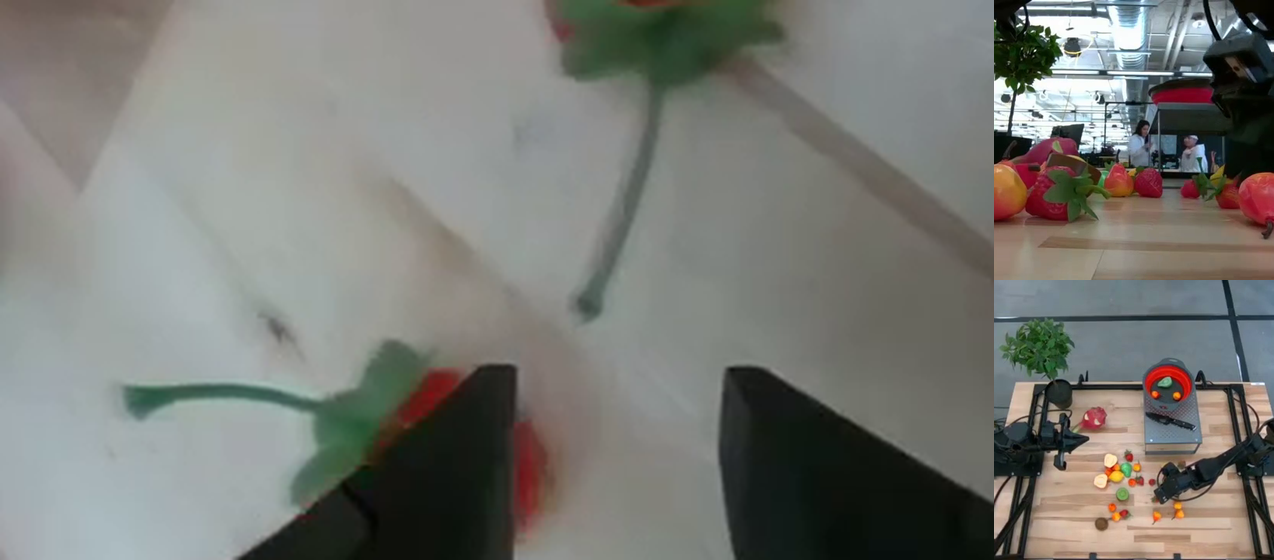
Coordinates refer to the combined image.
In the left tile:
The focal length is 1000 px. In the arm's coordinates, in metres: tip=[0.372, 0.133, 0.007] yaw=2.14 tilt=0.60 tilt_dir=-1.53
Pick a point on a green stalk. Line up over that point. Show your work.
Green stalk: at (359, 417)
Going straight down, the gripper lands at: (686, 378)
Gap right in the image ~ -0.041 m
Gap up in the image ~ -0.007 m
Image right, in the arm's axes = (cos(yaw), sin(yaw)) = (cos(2.14), sin(2.14)) = (-0.539, 0.842)
Image up, in the arm's axes = (-sin(yaw), cos(yaw)) = (-0.842, -0.539)
Move = gap right * image right + gap up * image up = -0.041 * (-0.539, 0.842) + (-0.007) * (-0.842, -0.539) = (0.028, -0.031) m
Goal = tip + move = (0.372, 0.133) + (0.028, -0.031) = (0.400, 0.102) m
Distance to move = sqrt(0.028**2 + (-0.031)**2) = 0.042 m
Lined up already (within 0.02 m)? 0.042 >= 0.02, so no
